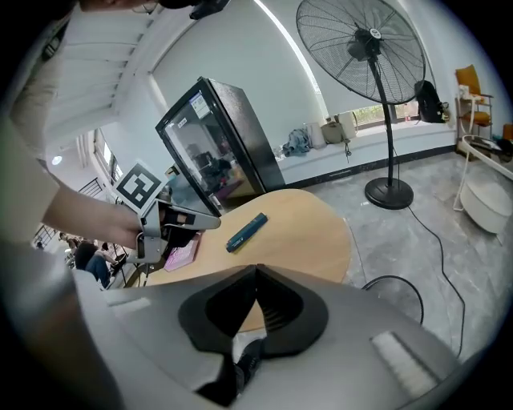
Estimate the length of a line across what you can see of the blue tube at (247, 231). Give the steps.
Physical size ≈ 17.1 cm
Opposite edges: (227, 249), (266, 215)
Size in the image = √((266 − 227)² + (249 − 215)²) = 52 px
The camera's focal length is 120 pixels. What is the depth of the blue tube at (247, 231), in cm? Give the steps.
Depth = focal length × physical size / size in the image = 120 × 17.1 / 52 = 39.5 cm
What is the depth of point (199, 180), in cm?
66.1
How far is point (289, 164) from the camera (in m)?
1.21
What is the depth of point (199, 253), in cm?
44.7
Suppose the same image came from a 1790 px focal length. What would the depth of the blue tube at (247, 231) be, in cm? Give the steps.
Depth = focal length × physical size / size in the image = 1790 × 17.1 / 52 = 588.6 cm
